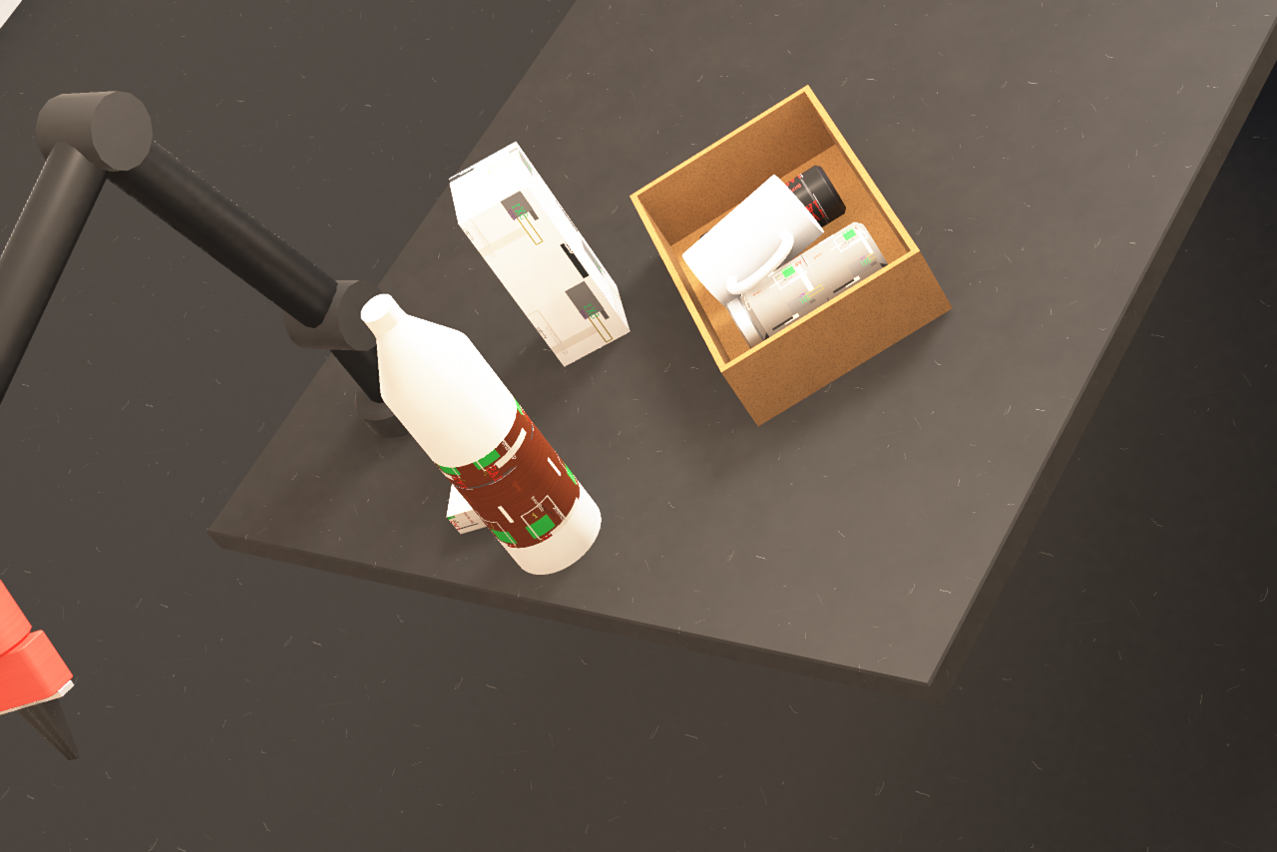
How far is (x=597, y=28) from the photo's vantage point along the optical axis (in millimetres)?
2745

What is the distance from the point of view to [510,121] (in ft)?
8.881

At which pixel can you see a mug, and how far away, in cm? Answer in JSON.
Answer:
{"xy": [752, 241], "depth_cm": 222.2}

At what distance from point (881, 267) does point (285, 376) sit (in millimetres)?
1998

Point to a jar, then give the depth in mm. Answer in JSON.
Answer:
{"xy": [806, 283], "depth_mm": 2184}

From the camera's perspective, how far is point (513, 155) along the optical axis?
2.286m

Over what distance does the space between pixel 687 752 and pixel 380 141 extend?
1.636 metres

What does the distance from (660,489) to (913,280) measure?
0.949 ft

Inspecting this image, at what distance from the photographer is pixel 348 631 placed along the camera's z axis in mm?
3533

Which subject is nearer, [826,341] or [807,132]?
[826,341]

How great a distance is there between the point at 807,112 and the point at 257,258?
0.541m

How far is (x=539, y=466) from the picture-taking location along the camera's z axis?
213.9 centimetres

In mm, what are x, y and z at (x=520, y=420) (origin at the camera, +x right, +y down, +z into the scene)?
(-101, -5, 2121)

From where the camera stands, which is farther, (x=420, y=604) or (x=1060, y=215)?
(x=420, y=604)

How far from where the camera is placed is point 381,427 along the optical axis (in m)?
2.425

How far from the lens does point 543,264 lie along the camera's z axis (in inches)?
90.62

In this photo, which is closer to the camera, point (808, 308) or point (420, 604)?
point (808, 308)

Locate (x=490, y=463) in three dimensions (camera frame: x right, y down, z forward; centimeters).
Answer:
(-12.6, 3.2, 210.6)

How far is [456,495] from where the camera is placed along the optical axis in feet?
7.517
